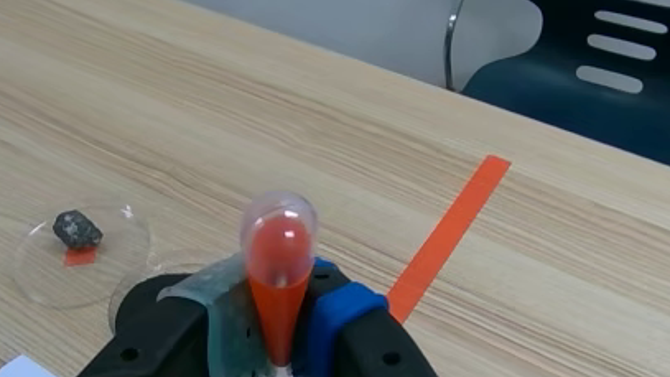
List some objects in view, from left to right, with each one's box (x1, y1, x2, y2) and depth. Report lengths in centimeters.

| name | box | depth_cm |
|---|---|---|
| clear petri dish | [13, 202, 150, 310] | 42.7 |
| dark rock | [53, 211, 104, 250] | 42.5 |
| orange tape strip | [63, 247, 99, 267] | 43.6 |
| clear petri dish | [107, 249, 227, 336] | 43.4 |

